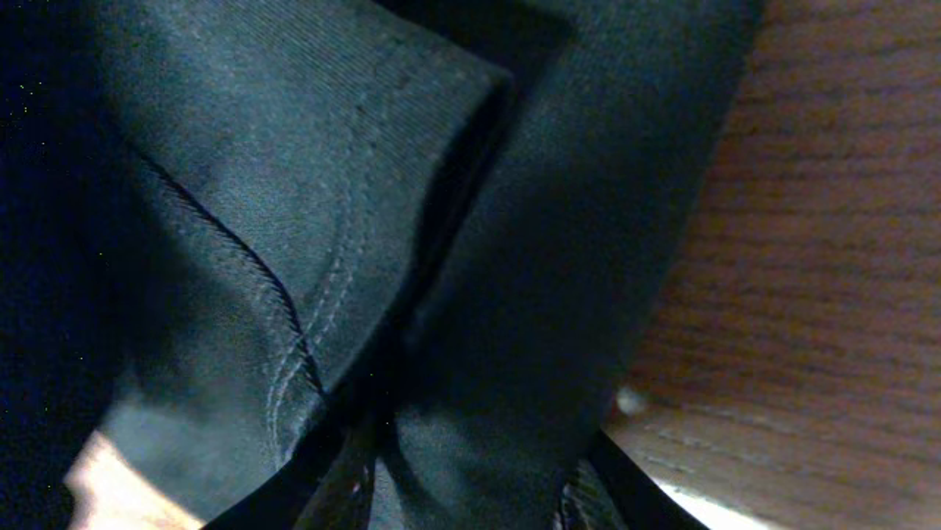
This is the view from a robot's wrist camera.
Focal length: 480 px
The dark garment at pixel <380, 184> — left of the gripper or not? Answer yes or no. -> yes
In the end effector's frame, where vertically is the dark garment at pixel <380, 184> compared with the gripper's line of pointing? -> up: 4.8 cm
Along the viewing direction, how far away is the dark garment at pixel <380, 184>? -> 8.7 cm
